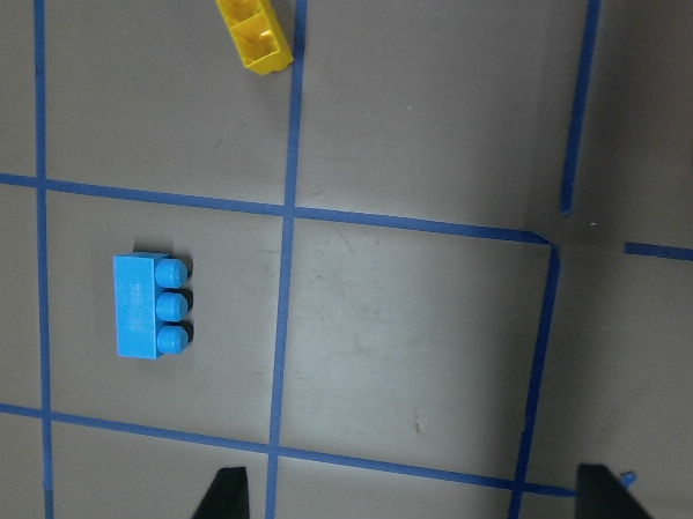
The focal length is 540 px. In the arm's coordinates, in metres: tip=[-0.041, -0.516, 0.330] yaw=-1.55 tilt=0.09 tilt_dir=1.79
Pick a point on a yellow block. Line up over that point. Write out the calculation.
Yellow block: at (252, 26)
Where the gripper would land: (422, 294)
Error right in the picture ≈ -0.129 m
Error up in the picture ≈ 0.222 m
Picture right, in the arm's axes = (cos(yaw), sin(yaw)) = (cos(-1.55), sin(-1.55)) = (0.021, -1.000)
Picture up, in the arm's axes = (-sin(yaw), cos(yaw)) = (1.000, 0.021)
Move = error right * picture right + error up * picture up = -0.129 * (0.021, -1.000) + 0.222 * (1.000, 0.021) = (0.219, 0.134) m
Target = tip + move = (-0.041, -0.516) + (0.219, 0.134) = (0.178, -0.382) m
Distance to move = sqrt(0.219^2 + 0.134^2) = 0.257 m
Already lined up (within 0.02 m)? 0.257 >= 0.02, so no
